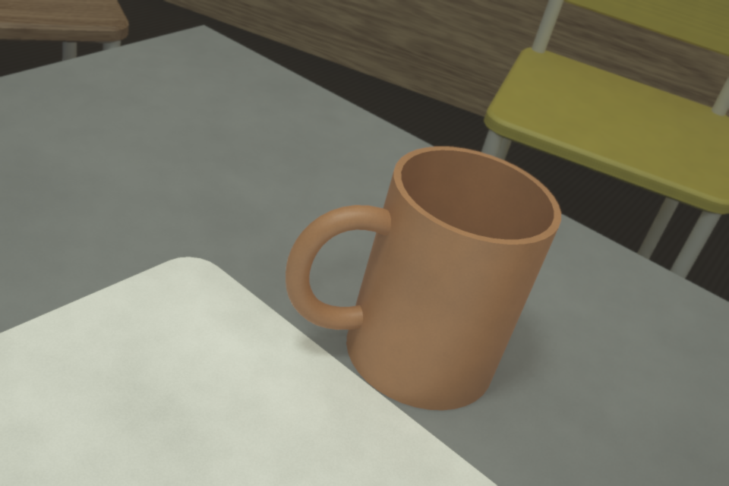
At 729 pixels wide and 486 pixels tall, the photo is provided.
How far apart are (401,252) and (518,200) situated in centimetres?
6.7

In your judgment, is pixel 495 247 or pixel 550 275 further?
pixel 550 275

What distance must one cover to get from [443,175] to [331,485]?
0.459 feet

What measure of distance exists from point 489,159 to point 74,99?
0.27m

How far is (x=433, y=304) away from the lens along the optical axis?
0.33 m

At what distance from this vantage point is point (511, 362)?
0.40 metres

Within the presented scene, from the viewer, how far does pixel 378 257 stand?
1.118 feet

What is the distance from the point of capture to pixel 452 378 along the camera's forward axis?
348 mm

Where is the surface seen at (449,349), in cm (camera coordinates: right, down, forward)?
(3.4, 4.3, 33.7)

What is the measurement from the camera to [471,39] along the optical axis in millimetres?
2411

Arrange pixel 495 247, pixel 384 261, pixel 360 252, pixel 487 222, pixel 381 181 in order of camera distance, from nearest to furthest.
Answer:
pixel 495 247
pixel 384 261
pixel 487 222
pixel 360 252
pixel 381 181

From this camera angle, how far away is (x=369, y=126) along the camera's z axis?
1.835ft

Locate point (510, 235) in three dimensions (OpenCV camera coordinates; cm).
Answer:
(6.5, -0.3, 36.9)

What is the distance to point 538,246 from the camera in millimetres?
317

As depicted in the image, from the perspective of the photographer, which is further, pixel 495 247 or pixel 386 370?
pixel 386 370

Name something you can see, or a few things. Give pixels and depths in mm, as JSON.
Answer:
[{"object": "mug", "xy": [435, 274], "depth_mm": 319}]

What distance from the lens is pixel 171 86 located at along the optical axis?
542mm

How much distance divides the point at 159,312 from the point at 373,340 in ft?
0.32
